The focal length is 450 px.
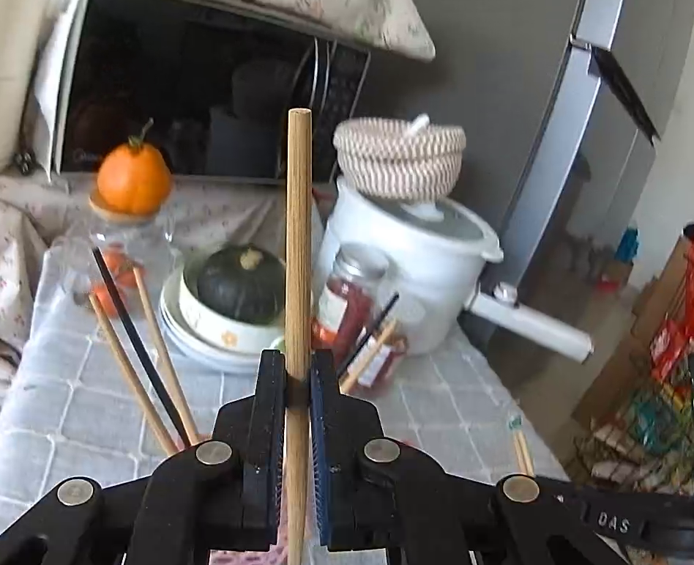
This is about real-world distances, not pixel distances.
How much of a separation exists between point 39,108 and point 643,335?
1.404m

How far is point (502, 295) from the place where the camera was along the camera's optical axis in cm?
61.6

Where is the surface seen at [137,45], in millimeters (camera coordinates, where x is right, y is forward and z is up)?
(-244, 438, 281)

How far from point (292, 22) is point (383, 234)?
328 mm

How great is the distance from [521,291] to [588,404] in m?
0.680

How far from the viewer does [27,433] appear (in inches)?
11.63

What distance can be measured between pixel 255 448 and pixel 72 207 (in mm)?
565

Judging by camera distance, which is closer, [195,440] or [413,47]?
[195,440]

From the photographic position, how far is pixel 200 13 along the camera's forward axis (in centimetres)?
46.3

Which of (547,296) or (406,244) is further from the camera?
(547,296)

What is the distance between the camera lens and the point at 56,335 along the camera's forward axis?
403mm

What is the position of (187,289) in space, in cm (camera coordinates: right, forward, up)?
(-16.6, 45.1, -0.8)

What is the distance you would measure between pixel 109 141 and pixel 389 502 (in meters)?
0.556

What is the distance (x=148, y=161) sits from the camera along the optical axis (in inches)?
16.12

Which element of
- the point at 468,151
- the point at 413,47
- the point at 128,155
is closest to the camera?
the point at 128,155

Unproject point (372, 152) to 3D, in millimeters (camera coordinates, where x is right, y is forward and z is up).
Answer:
(32, 523, 155)

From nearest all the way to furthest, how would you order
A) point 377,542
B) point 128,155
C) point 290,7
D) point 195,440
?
point 377,542 < point 195,440 < point 128,155 < point 290,7

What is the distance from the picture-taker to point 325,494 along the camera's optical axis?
0.256ft

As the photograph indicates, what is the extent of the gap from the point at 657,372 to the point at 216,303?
2.213 ft

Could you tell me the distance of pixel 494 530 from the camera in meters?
0.069

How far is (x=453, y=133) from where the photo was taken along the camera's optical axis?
0.527m

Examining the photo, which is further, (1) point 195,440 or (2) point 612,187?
(2) point 612,187

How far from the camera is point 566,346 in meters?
0.607
